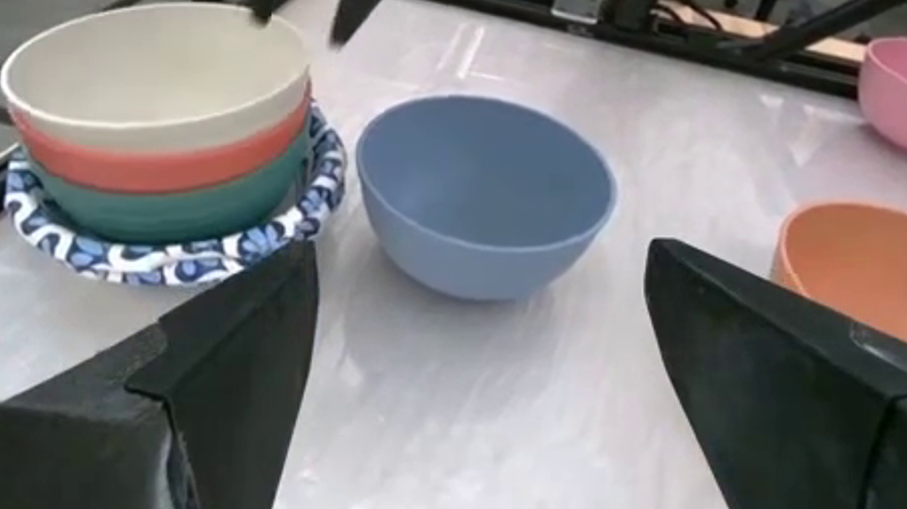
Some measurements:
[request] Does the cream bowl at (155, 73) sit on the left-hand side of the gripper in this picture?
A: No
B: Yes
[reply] B
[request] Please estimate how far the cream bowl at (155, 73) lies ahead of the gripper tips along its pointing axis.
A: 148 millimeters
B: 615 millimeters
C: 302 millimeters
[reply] C
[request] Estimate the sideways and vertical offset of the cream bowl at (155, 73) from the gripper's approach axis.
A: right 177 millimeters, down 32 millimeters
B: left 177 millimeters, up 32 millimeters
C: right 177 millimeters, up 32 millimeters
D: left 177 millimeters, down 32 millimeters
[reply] D
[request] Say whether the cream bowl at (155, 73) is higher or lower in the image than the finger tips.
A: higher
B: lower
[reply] A
